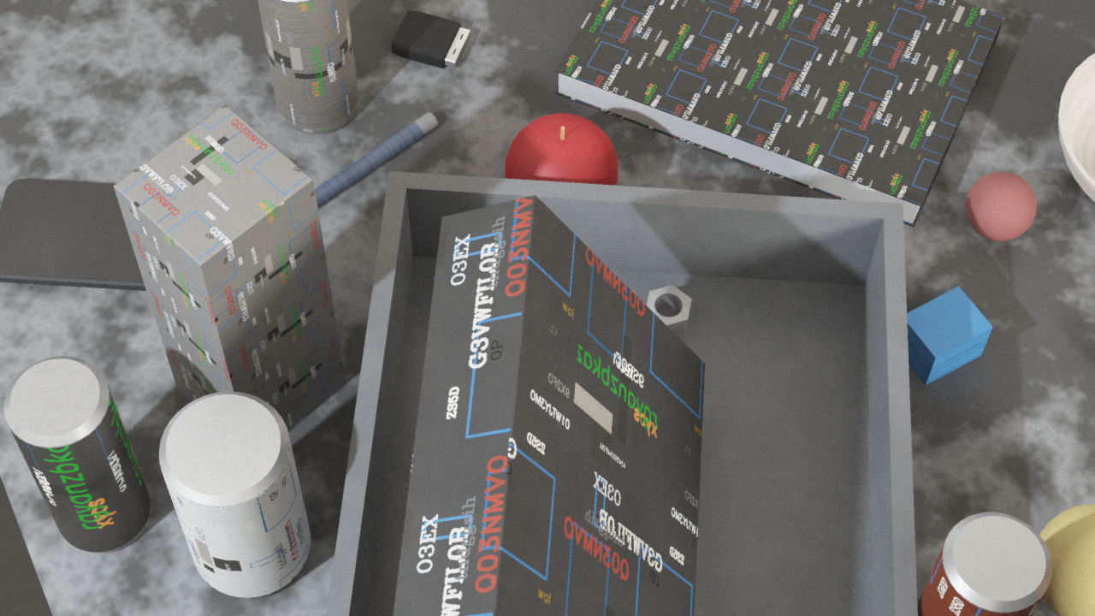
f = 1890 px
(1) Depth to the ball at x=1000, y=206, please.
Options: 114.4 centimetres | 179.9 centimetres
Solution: 114.4 centimetres
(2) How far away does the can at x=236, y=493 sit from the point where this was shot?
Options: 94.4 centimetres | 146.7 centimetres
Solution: 94.4 centimetres
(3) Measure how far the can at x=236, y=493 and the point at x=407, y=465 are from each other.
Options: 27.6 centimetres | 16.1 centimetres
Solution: 16.1 centimetres
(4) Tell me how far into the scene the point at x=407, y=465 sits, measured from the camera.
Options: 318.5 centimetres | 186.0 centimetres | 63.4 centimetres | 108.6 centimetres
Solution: 108.6 centimetres
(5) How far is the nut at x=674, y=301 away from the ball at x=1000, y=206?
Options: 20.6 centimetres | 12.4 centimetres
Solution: 20.6 centimetres
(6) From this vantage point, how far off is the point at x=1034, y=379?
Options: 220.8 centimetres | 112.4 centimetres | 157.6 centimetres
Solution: 112.4 centimetres
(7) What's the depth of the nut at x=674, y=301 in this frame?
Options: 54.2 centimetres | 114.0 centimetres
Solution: 114.0 centimetres
